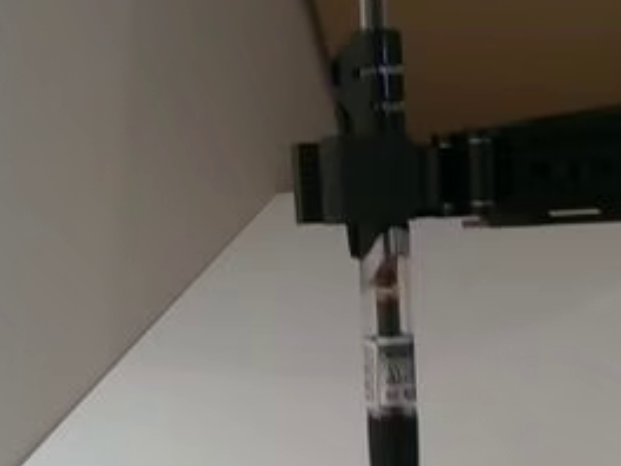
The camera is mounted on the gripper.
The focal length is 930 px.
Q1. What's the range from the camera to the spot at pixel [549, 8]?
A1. 83 centimeters, roughly.

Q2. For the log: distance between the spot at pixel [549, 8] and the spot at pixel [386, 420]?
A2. Around 70 centimeters, point to point.

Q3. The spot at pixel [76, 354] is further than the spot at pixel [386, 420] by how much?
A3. Around 45 centimeters deeper.

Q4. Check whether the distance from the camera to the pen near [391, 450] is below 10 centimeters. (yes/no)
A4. No.

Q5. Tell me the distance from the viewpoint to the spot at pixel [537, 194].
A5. It's 20 centimeters away.

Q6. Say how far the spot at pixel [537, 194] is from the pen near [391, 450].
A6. Roughly 7 centimeters in a straight line.

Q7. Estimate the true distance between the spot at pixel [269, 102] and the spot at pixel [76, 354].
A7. Just about 33 centimeters.

